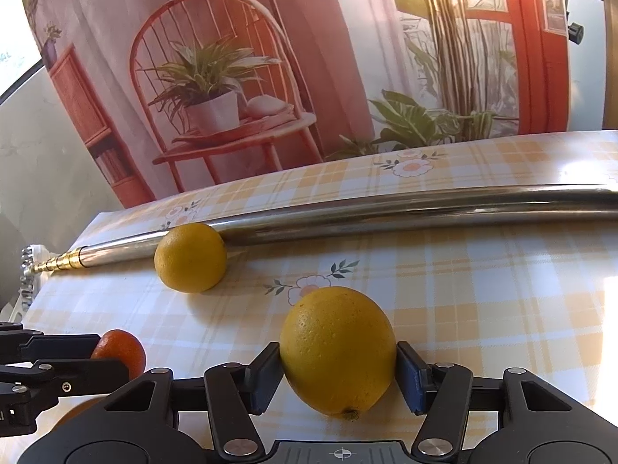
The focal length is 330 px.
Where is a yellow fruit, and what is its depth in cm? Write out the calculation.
Location: (337, 342)
Edge pixels: (293, 306), (382, 395)
Apparent size = sqrt((382 - 293)**2 + (395 - 306)**2) = 126 px
Real size ~ 4.9 cm
Depth = focal length * real size / apparent size = 330 * 4.9 / 126 = 12.8 cm
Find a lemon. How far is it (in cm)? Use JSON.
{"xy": [190, 256], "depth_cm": 22.9}
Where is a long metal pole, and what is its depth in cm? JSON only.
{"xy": [512, 203], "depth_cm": 20.1}
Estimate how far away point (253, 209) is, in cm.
33.0
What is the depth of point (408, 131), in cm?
58.5
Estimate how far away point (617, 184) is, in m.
0.174
